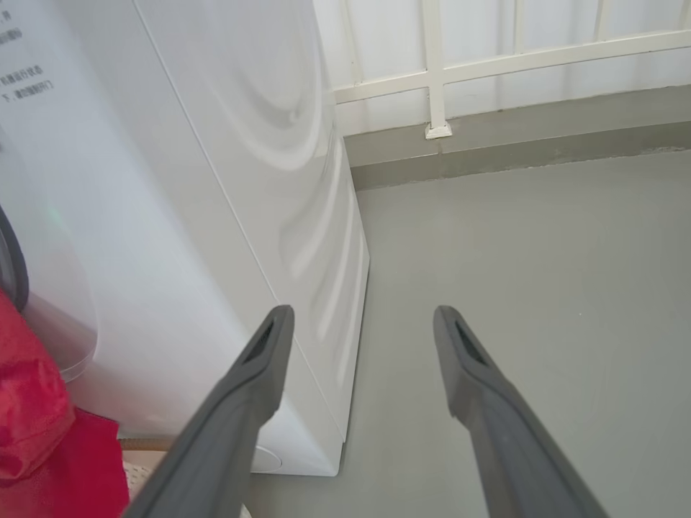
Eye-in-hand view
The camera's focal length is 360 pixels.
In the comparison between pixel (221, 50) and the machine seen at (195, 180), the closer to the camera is the machine seen at (195, 180).
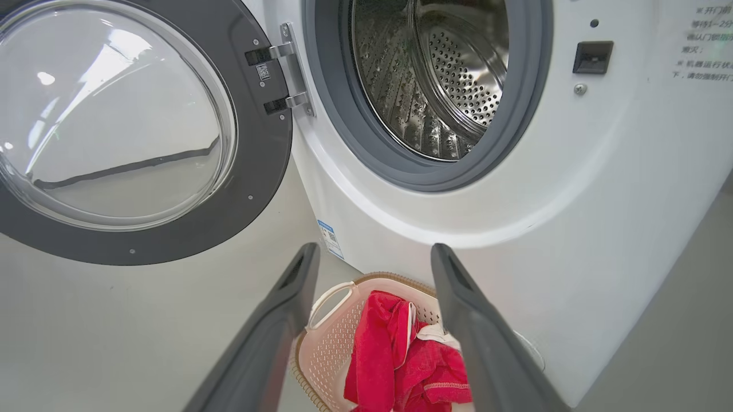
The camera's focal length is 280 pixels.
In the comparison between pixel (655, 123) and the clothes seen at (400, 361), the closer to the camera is pixel (655, 123).
